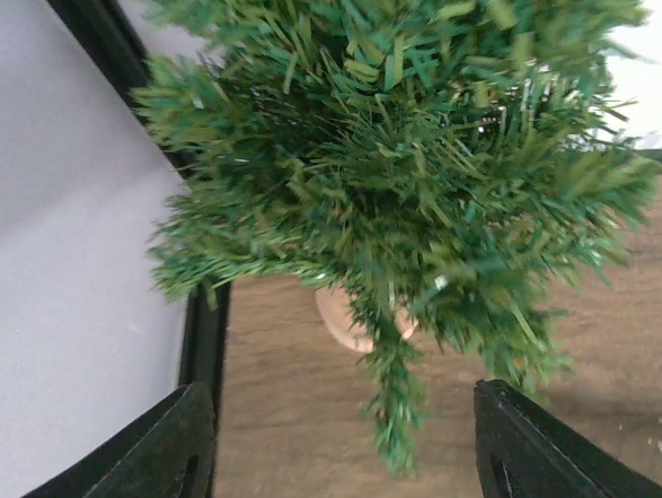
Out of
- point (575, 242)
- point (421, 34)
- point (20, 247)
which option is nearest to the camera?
point (421, 34)

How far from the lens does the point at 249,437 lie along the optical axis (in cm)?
38.7

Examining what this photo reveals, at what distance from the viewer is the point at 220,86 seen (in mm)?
153

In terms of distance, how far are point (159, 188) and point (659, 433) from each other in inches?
19.68

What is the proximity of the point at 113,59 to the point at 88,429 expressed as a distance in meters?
0.274

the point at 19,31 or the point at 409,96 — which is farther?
the point at 19,31

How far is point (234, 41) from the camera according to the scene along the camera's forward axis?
146 mm

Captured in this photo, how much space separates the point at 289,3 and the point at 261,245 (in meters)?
0.124

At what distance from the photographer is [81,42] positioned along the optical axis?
0.311 m

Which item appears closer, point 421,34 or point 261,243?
point 421,34

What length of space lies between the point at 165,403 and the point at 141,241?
0.354 meters

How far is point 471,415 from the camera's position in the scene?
0.378 metres

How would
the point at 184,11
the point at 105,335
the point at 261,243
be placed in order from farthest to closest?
the point at 105,335
the point at 261,243
the point at 184,11

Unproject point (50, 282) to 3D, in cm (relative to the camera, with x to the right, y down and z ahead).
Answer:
(-18.1, 2.2, 28.6)

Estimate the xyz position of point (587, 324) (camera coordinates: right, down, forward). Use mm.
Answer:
(234, 69, 397)

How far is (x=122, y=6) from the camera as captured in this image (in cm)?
31.5

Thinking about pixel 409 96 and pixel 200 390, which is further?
pixel 409 96

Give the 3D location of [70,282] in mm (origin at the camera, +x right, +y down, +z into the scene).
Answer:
(-180, 23, 306)

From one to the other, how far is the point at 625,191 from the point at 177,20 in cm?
17.3

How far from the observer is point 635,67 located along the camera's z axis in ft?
1.174

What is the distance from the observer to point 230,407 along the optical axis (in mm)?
398

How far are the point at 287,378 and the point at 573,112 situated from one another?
320 mm

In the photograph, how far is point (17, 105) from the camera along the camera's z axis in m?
0.261
